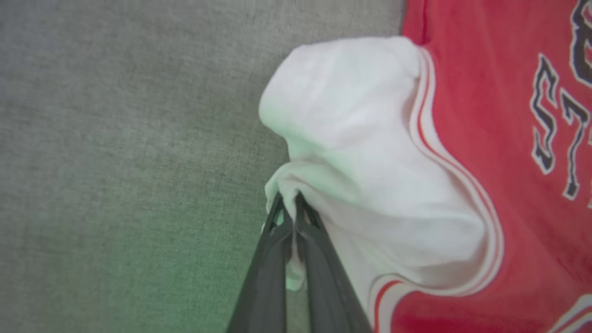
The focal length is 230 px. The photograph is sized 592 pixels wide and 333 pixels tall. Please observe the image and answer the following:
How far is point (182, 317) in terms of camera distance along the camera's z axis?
9.8 centimetres

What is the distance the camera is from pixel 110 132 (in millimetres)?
88

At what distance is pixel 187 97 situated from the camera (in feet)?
0.305

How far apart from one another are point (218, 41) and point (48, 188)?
9.0cm

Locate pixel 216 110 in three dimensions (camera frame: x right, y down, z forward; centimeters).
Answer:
(-3.3, -2.1, 9.5)

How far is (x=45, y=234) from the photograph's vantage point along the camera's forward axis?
85 millimetres

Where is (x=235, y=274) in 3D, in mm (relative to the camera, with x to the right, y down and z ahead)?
(-27, 52, 101)

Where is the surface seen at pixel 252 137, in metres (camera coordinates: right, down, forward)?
(-0.018, -0.010, 0.099)

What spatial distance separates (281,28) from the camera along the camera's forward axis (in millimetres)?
102

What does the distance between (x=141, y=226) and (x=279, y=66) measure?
8.9 centimetres

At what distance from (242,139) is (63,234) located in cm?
8.1

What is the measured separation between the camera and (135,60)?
90 millimetres

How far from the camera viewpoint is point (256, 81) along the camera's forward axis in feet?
0.323

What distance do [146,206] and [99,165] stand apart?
0.080 feet

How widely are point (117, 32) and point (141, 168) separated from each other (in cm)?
5.7

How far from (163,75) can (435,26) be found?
0.137 metres

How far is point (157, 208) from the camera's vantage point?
93mm

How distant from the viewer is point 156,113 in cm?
9.1
